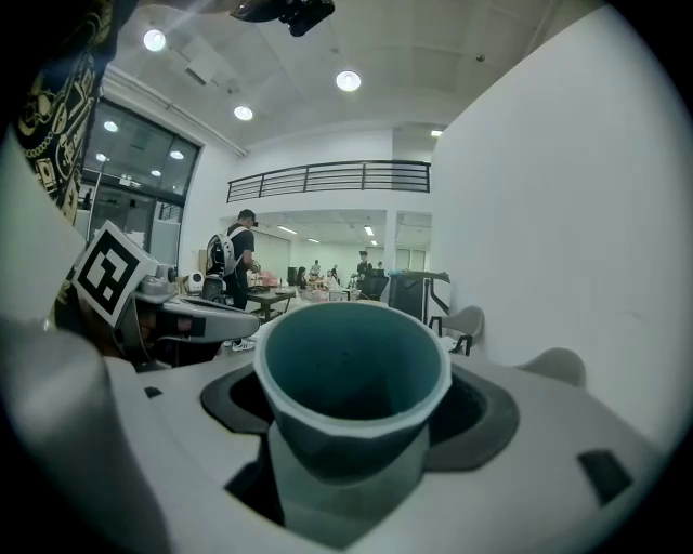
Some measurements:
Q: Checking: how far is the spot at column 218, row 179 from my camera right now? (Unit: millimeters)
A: around 4177 mm
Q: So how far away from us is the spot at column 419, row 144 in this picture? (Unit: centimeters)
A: around 387.0 cm
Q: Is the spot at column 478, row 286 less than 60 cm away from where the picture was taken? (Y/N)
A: N
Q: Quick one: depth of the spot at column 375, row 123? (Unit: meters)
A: around 3.458 m
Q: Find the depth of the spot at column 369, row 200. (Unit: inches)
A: around 134.8 in
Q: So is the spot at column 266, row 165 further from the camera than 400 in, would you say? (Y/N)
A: N
